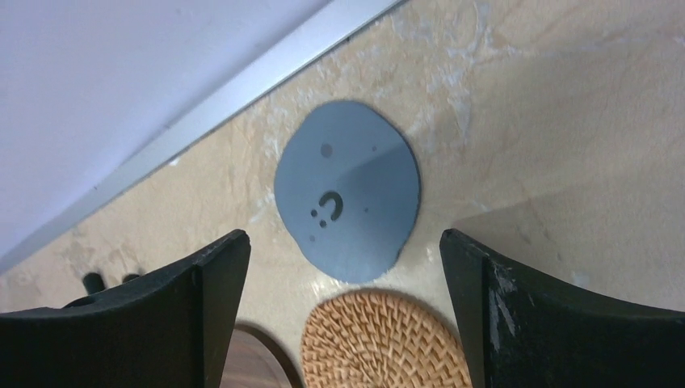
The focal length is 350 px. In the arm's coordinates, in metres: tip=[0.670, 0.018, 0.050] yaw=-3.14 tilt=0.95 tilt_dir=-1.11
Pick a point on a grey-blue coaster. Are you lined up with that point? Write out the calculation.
Grey-blue coaster: pixel (348, 181)
Where the gripper would land if lowered straight down: (372, 228)
Error right in the image ~ -0.013 m
Error up in the image ~ 0.023 m
Image right, in the arm's axes = (cos(yaw), sin(yaw)) = (cos(-3.14), sin(-3.14)) = (-1.000, -0.002)
Image up, in the arm's axes = (-sin(yaw), cos(yaw)) = (0.002, -1.000)
Move = error right * image right + error up * image up = -0.013 * (-1.000, -0.002) + 0.023 * (0.002, -1.000) = (0.013, -0.023) m
New position = tip + move = (0.670, 0.018) + (0.013, -0.023) = (0.683, -0.005) m
Length of the move = sqrt(0.013**2 + (-0.023)**2) = 0.026 m
Lined up (within 0.02 m)? 0.026 >= 0.02, so no
